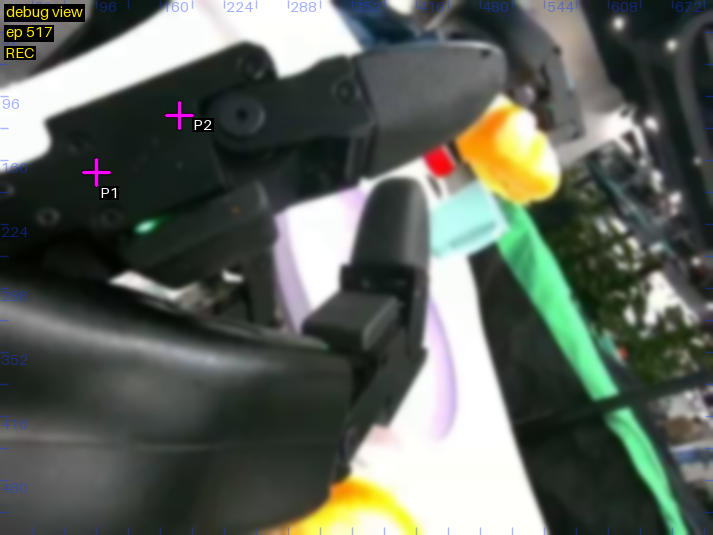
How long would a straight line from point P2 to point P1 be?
1.5 cm

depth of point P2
6.9 cm

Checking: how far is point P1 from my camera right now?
6.5 cm

